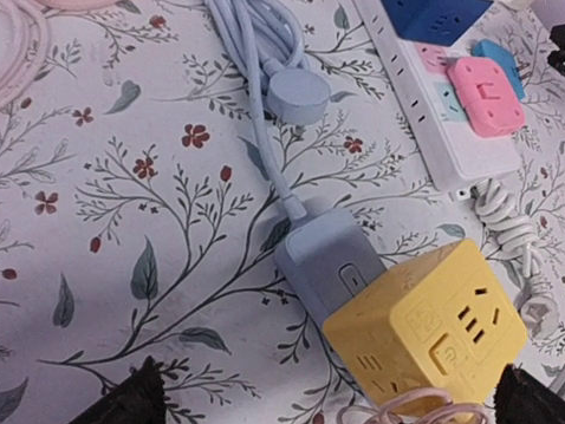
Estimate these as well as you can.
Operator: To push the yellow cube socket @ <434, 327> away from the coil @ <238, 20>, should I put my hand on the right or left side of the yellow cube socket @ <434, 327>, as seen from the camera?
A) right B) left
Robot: B
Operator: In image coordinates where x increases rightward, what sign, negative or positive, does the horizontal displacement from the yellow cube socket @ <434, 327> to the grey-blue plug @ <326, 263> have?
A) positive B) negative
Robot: B
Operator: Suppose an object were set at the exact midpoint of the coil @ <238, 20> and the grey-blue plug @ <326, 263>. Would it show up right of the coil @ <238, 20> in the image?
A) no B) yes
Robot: B
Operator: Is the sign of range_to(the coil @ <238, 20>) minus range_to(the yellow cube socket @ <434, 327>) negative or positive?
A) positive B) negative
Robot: A
